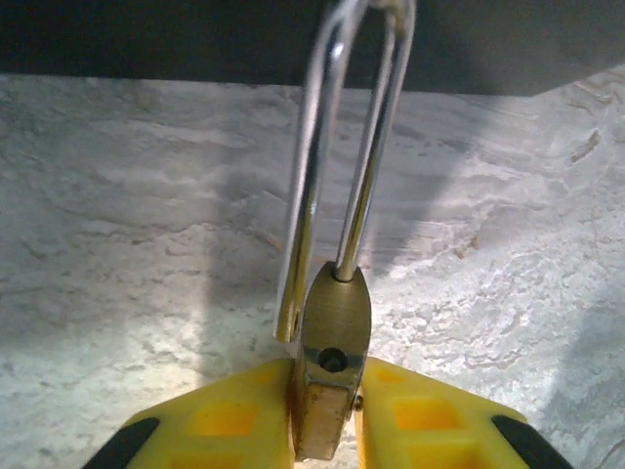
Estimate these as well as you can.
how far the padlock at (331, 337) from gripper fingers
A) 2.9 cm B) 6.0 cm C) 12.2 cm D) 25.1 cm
A) 2.9 cm

